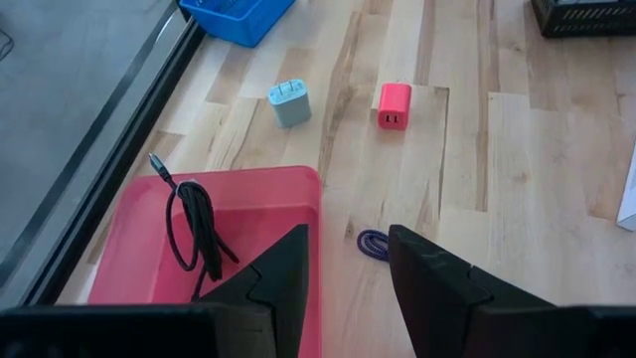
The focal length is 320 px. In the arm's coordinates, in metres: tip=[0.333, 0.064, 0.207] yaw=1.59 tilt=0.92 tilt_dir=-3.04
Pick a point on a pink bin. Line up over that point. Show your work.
Pink bin: at (265, 199)
Going straight down, the gripper lands at: (359, 328)
Offset right in the picture ≈ -0.088 m
Offset up in the picture ≈ 0.122 m
Picture right, in the arm's axes = (cos(yaw), sin(yaw)) = (cos(1.59), sin(1.59)) = (-0.019, 1.000)
Picture up, in the arm's axes = (-sin(yaw), cos(yaw)) = (-1.000, -0.019)
Move = offset right × picture right + offset up × picture up = -0.088 × (-0.019, 1.000) + 0.122 × (-1.000, -0.019) = (-0.120, -0.090) m
Target = tip + move = (0.333, 0.064) + (-0.120, -0.090) = (0.213, -0.026) m
Length of the move = √((-0.120)² + (-0.090)²) = 0.150 m
Lined up before moving (within 0.02 m)? 0.150 ≥ 0.02, so no
